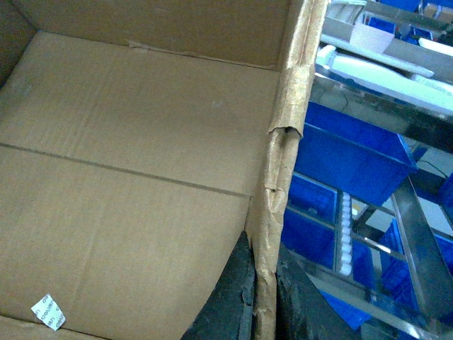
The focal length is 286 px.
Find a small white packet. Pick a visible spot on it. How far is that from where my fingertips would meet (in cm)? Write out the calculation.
Where the fingertips would meet: pixel (255, 240), depth ~ 10.1 cm
Small white packet: pixel (44, 310), depth ~ 24.3 cm
Forward = object depth - fingertip depth = 24.3 - 10.1 = 14.2 cm
Right of the fingertips ~ -16.7 cm
Down from the fingertips ~ 9.2 cm
Total distance = sqrt(forward**2 + right**2 + down**2) = sqrt(14.2**2 + (-16.7)**2 + 9.2**2) = 23.8 cm
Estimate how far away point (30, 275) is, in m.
0.247
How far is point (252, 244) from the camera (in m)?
0.094
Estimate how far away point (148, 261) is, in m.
0.250
